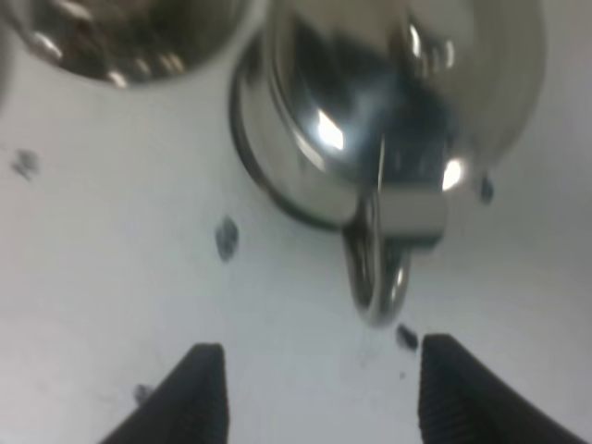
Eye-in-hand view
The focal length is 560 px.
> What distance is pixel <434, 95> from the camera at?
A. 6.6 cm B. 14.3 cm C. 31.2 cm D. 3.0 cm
B
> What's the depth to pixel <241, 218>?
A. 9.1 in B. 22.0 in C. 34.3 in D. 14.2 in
A
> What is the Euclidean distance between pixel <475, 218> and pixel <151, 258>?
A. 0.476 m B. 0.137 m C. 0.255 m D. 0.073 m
B
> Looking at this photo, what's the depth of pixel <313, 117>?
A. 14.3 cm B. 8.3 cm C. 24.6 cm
A
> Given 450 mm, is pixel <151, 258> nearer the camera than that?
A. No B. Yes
B
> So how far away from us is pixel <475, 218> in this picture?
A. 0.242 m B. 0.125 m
A
